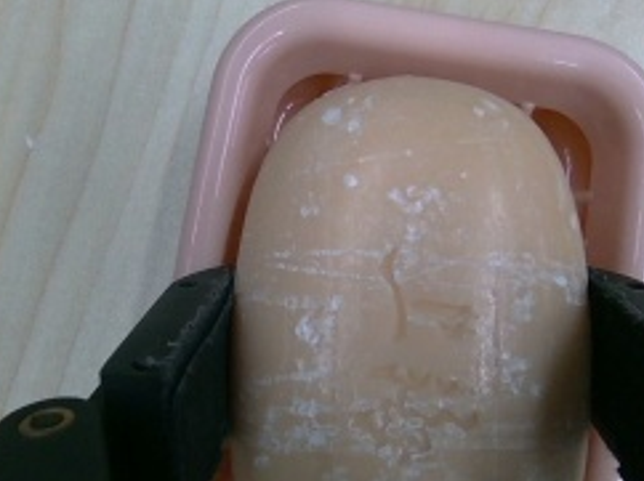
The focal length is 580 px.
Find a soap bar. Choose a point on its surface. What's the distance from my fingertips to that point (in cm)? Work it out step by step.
Where the fingertips would meet: pixel (406, 304), depth ≈ 11.2 cm
Soap bar: pixel (411, 325), depth ≈ 7.5 cm
Forward = object depth - fingertip depth = 7.5 - 11.2 = -3.7 cm
Right of the fingertips ≈ -0.3 cm
Down from the fingertips ≈ 0.1 cm
Total distance = sqrt(forward^2 + right^2 + down^2) = sqrt((-3.7)^2 + (-0.3)^2 + 0.1^2) = 3.7 cm
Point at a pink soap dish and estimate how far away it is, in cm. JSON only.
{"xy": [320, 41], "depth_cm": 10.8}
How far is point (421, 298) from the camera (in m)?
0.08
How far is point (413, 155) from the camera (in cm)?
8.0
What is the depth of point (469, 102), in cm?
8.5
